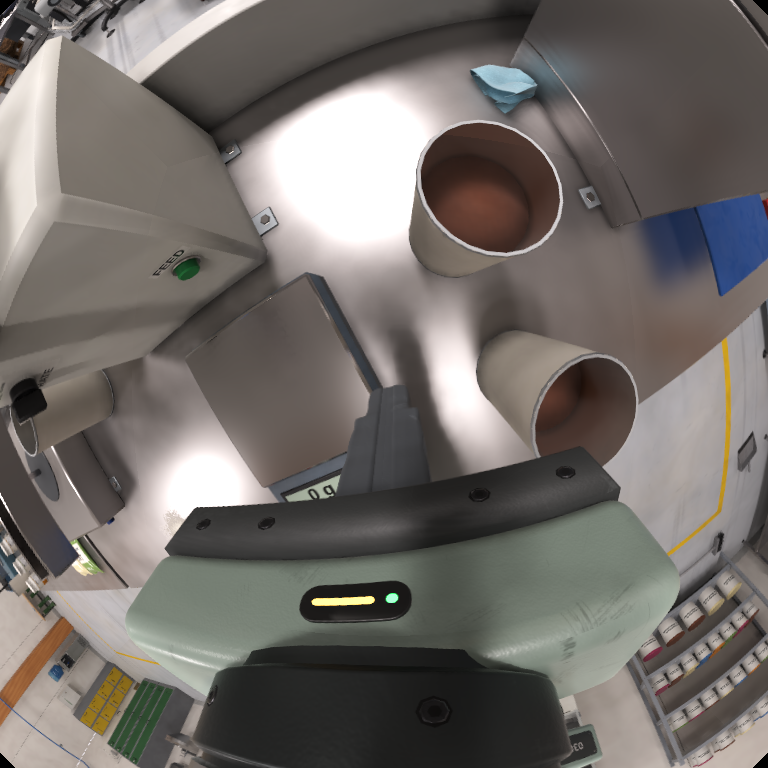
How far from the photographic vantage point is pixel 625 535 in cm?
4.0

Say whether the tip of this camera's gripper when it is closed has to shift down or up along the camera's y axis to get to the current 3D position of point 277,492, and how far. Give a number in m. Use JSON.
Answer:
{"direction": "down", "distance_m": 0.130}

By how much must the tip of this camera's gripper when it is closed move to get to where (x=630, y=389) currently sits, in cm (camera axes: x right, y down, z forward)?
(19.1, -0.8, 1.8)

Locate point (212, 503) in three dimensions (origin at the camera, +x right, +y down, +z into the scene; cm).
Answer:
(-28.6, 19.9, 45.7)

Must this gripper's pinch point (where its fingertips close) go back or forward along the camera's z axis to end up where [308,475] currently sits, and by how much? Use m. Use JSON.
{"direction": "forward", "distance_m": 0.193}

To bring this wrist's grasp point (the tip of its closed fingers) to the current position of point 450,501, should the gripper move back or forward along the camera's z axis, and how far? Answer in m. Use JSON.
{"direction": "back", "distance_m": 0.120}

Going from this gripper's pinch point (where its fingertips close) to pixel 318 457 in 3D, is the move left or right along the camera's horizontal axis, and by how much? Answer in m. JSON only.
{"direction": "left", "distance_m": 0.081}

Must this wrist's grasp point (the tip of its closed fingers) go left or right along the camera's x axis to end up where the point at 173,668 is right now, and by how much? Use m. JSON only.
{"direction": "left", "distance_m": 0.051}

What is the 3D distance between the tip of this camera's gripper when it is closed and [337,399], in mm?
165

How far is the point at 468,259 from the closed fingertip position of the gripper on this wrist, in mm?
121

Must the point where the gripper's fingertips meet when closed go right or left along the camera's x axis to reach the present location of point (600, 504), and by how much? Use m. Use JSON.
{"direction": "right", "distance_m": 0.038}

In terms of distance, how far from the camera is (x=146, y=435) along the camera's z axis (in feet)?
1.42

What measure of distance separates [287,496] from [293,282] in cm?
26.3

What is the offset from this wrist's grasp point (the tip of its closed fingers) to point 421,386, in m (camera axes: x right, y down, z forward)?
(0.041, -0.010, 0.205)

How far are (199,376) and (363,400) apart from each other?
20.3 cm

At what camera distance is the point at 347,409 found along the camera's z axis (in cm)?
34.3

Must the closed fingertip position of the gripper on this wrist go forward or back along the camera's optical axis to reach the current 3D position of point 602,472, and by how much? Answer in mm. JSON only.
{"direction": "back", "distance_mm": 127}

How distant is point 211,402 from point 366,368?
19.4 cm

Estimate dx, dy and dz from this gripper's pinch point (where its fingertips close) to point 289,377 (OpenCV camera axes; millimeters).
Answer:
(-107, -20, 153)

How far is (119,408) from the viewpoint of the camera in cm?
42.5
